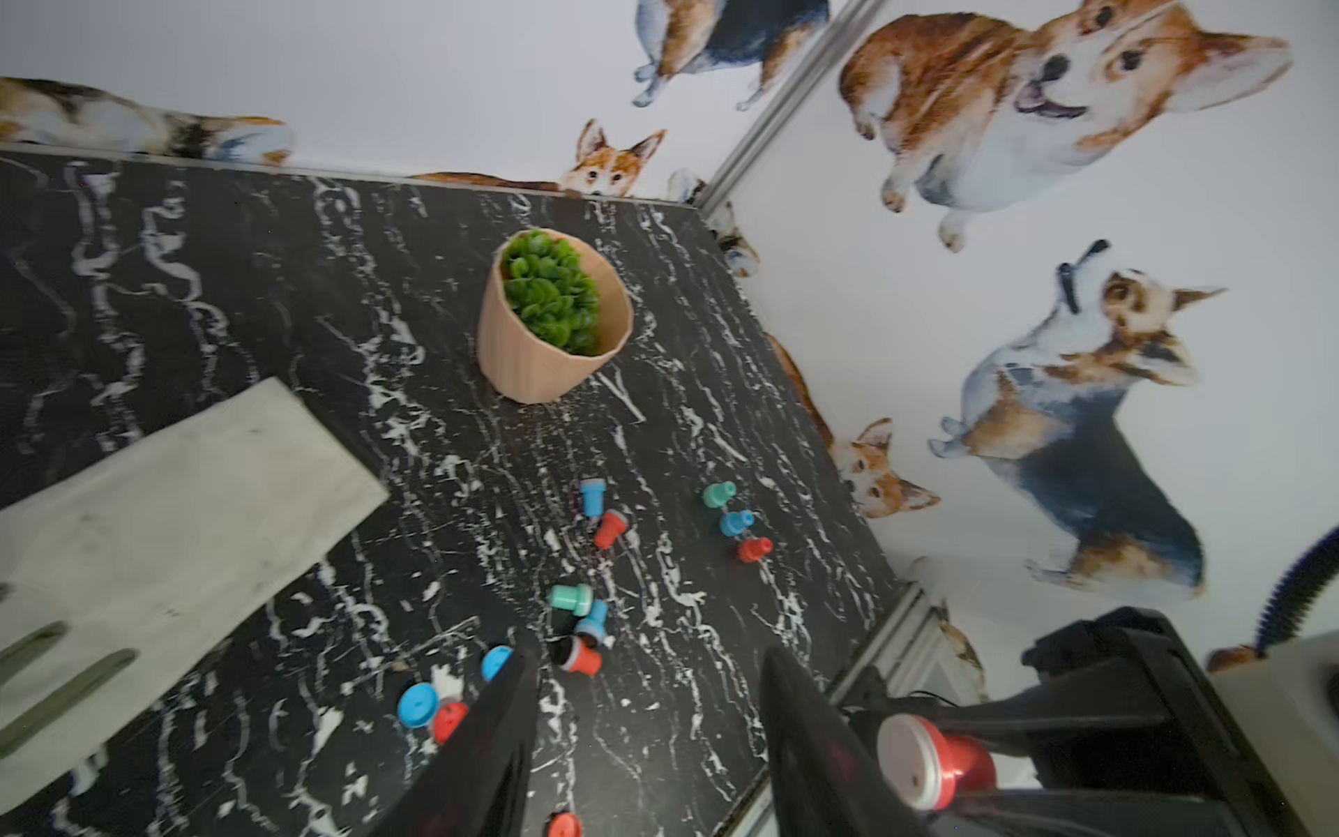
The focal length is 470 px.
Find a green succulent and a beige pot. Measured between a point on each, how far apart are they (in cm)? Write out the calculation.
Green succulent: pixel (551, 291), depth: about 41.6 cm
Beige pot: pixel (527, 367), depth: about 42.6 cm
Difference across the image: about 6.7 cm
Depth difference = 42.6 - 41.6 = 1.0 cm
Total distance = sqrt(difference across the image^2 + depth difference^2) = sqrt(6.7^2 + 1.0^2) = 6.8 cm
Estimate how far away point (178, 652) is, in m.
0.288
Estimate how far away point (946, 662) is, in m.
0.710
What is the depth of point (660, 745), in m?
0.432
